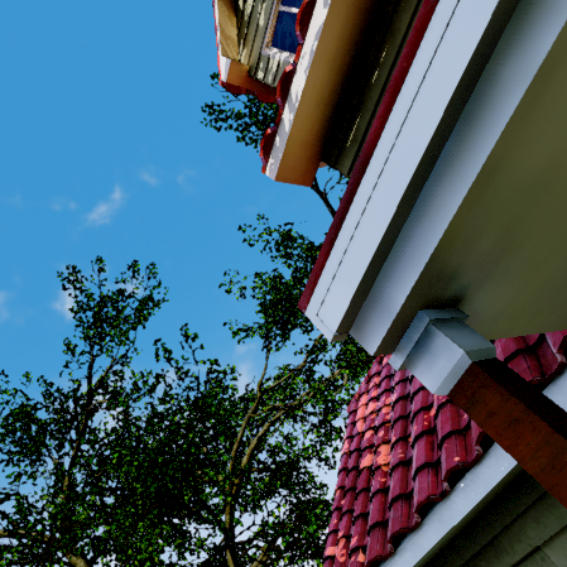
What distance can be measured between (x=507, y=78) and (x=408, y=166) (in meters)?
0.25

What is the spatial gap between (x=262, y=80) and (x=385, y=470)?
17.3 ft

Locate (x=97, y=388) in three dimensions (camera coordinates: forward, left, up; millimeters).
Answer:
(15693, 7554, -4308)

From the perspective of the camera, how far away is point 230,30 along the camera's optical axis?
5773 mm

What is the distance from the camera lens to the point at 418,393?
5186 mm

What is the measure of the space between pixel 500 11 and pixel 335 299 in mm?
763

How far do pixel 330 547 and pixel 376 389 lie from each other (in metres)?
2.88

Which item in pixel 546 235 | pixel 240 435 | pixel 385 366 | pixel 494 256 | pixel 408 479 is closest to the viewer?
pixel 494 256

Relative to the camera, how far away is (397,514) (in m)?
4.09

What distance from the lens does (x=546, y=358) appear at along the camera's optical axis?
3.12m

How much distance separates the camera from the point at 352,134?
405cm

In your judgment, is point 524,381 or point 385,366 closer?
point 524,381

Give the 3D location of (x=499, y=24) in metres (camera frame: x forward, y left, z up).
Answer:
(0.94, -0.45, 0.54)

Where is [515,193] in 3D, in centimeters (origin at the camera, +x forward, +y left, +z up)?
(112, -60, 23)

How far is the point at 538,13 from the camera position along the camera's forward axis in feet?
2.96

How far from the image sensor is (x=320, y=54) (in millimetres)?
3789

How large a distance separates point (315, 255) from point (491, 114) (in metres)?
29.6

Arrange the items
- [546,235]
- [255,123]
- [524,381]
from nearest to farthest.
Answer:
[524,381] < [546,235] < [255,123]

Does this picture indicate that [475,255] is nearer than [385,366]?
Yes

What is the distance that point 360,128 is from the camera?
3.96m

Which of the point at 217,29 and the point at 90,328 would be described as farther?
the point at 90,328

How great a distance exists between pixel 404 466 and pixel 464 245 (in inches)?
167

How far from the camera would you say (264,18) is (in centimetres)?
527
